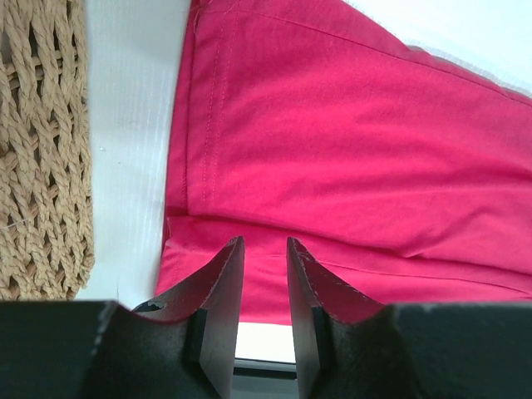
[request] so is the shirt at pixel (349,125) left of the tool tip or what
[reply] no
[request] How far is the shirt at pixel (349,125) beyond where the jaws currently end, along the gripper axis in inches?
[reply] 3.8 inches
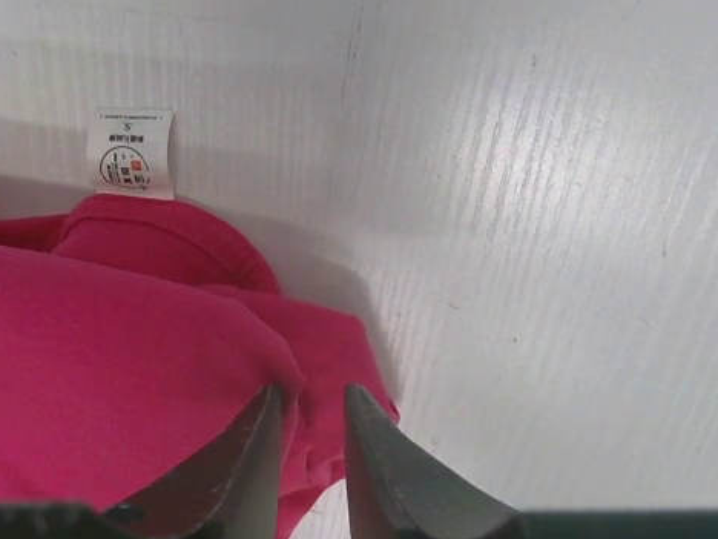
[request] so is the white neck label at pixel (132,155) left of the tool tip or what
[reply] yes
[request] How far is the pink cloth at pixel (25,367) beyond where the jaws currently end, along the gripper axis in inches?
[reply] 0.4 inches
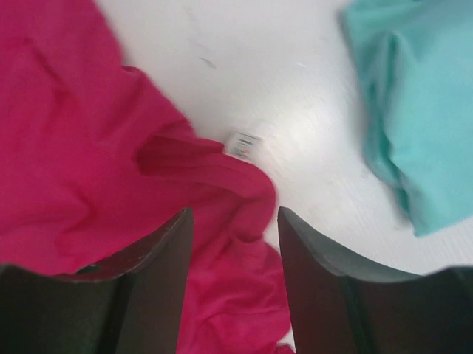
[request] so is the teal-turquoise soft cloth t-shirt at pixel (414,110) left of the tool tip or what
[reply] no
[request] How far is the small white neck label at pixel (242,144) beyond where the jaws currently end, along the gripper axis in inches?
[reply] 4.4 inches
